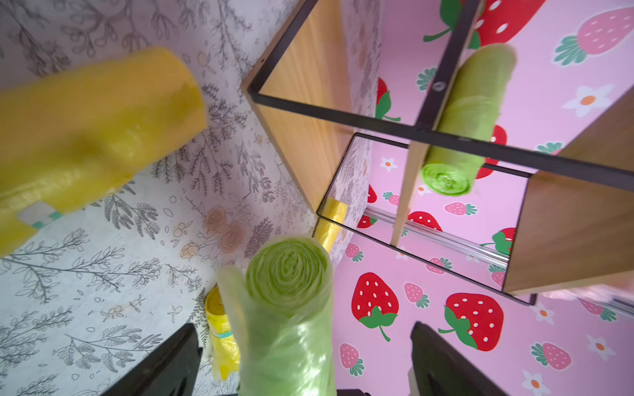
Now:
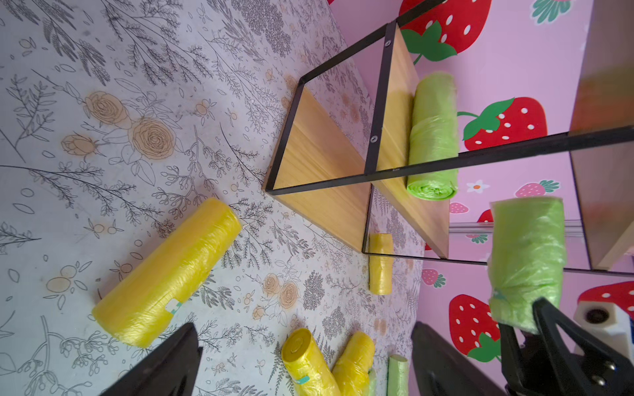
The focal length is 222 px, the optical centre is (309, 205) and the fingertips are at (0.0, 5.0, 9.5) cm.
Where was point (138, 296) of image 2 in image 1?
out of view
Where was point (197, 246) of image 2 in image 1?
[120, 123]
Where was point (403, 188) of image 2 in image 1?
[420, 166]
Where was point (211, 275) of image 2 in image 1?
[131, 182]
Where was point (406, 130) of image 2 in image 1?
[447, 100]
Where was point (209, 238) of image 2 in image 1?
[147, 115]
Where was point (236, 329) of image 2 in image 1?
[152, 265]
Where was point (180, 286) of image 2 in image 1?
[64, 184]
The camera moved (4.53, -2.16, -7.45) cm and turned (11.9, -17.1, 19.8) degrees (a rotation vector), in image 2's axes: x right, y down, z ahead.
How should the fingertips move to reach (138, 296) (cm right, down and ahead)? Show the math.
Same point in image 1: out of view, so can't triangulate
Depth: about 18.0 cm
Right of the camera: about -13.9 cm
Down from the camera: about 6.9 cm
From the fingertips = (right, down, depth) - fingertips = (-13.9, 6.9, 18.0) - (0.0, 5.0, 9.5) = (-13.9, 1.9, 8.5) cm
If I closed now, would that point be between the fingertips? no
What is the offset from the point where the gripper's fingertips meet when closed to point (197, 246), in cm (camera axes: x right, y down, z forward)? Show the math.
Same point in image 1: (120, 123)
Lens distortion: small, but non-square pixels can throw off triangulation
Depth: about 21.2 cm
Right of the camera: about -10.6 cm
Down from the camera: about 3.6 cm
From the fingertips = (right, down, depth) - fingertips = (-10.6, 3.6, 21.2) - (0.0, 5.0, 9.5) = (-10.6, -1.4, 11.7) cm
If I closed now, would that point be between the fingertips? no
